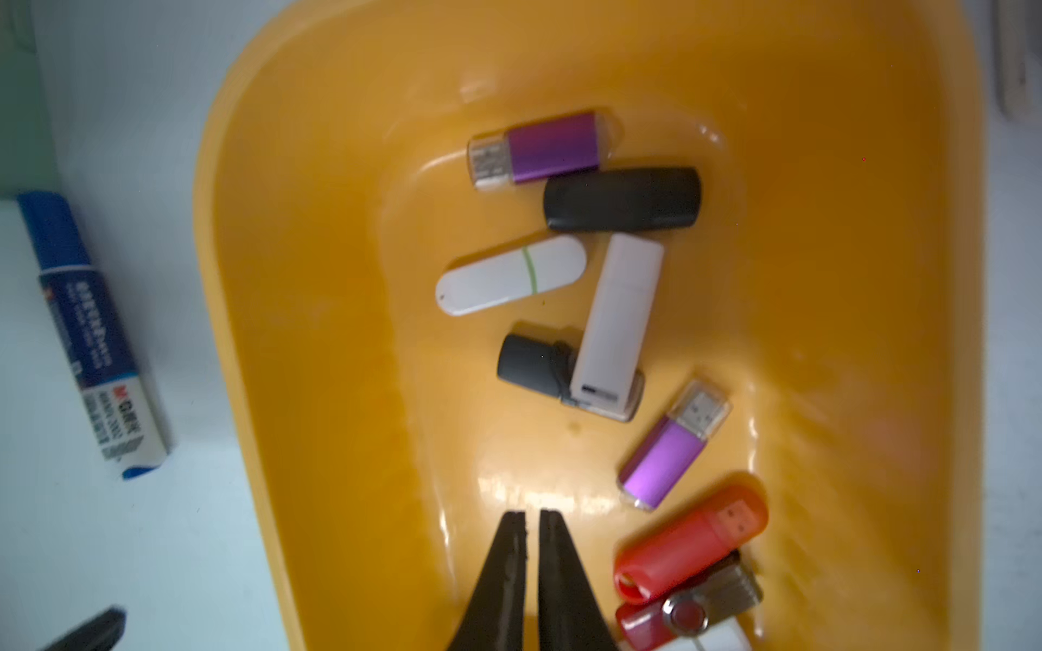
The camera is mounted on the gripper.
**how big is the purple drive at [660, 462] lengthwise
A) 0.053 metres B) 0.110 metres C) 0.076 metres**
A

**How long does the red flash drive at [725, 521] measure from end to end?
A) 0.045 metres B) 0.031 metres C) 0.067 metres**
C

